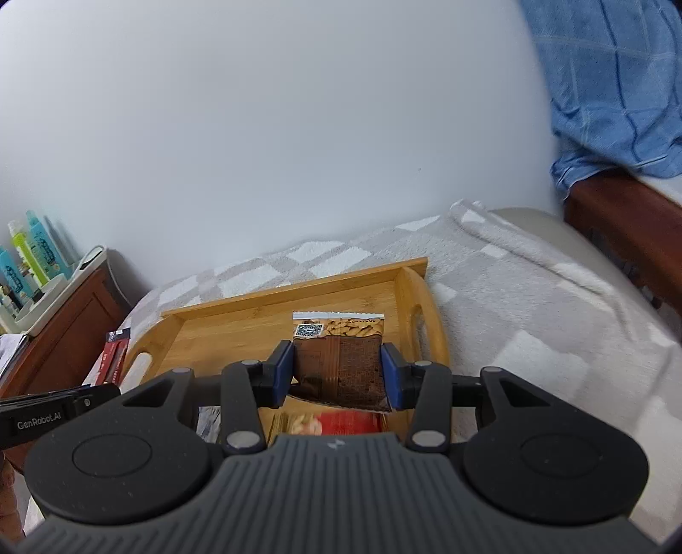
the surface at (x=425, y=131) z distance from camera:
465 mm
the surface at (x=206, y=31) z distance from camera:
378 mm
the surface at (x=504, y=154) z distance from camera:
470 mm
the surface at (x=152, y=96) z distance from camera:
440 mm
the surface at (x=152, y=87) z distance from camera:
429 mm
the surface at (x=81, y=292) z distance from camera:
499 mm
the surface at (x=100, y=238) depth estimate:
609 mm
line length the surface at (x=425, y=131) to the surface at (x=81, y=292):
719 mm
